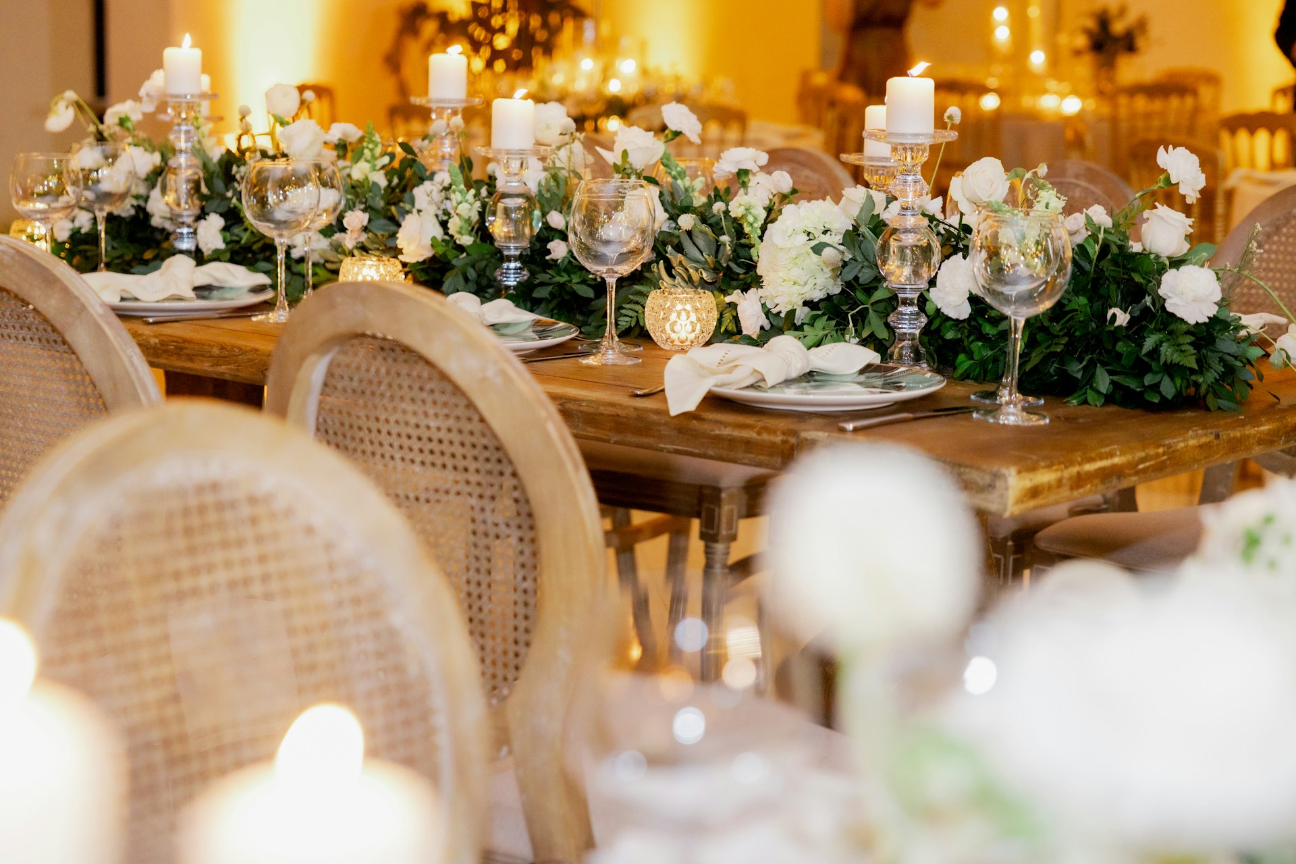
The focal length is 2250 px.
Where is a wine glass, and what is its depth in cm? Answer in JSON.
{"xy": [1019, 287], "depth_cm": 229.9}
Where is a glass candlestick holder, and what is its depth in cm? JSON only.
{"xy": [908, 241], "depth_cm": 259.6}
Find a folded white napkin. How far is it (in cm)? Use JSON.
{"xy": [754, 367], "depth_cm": 235.7}
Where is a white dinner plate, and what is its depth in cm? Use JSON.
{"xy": [842, 390], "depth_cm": 236.0}
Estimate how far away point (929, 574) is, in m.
1.386
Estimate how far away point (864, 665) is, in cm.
137.2
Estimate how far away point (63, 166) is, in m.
3.360
